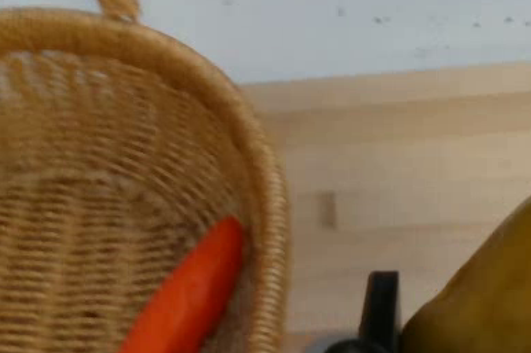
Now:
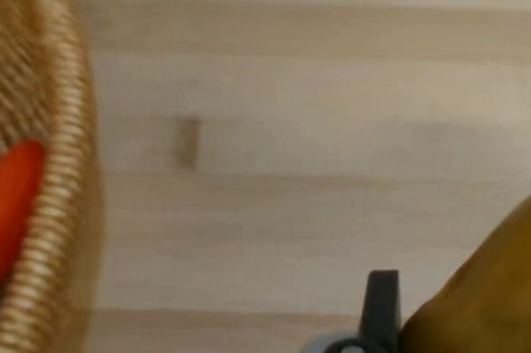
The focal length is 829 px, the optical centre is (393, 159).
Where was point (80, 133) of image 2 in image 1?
[284, 201]
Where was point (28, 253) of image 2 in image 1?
[264, 278]
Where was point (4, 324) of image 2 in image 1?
[258, 323]
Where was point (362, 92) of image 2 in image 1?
[450, 161]
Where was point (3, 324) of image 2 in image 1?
[257, 323]
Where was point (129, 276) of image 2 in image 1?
[301, 309]
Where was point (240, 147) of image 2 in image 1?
[366, 210]
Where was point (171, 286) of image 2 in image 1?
[331, 313]
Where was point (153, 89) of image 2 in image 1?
[298, 175]
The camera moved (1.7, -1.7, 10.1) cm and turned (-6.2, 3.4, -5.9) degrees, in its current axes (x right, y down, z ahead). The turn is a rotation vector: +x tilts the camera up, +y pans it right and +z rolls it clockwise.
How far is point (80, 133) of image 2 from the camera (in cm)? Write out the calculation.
Same point in image 1: (284, 201)
Lens distortion: small
Corrected for the turn = (284, 201) rotated by (6.2, -3.4, 5.9) degrees = (234, 97)
Parallax in x = 234 - 80 = 154 px
Pixels from centre = 234 - 393 = -159 px
Depth = (focal length * move right - pixels from centre * move ahead) / parallax = (829 * 1.7 - (-159) * 10.1) / 154 = (1409.3 - (-1605.9)) / 154 = 3015.2 / 154 = 19.6 cm
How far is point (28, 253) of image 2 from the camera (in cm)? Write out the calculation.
Same point in image 1: (264, 278)
Lens distortion: small
Corrected for the turn = (264, 278) rotated by (6.2, -3.4, 5.9) degrees = (207, 172)
Parallax in x = 207 - 28 = 179 px
Pixels from centre = 207 - 393 = -186 px
Depth = (focal length * move right - pixels from centre * move ahead) / parallax = (829 * 1.7 - (-186) * 10.1) / 179 = (1409.3 - (-1878.6)) / 179 = 3287.9 / 179 = 18.4 cm
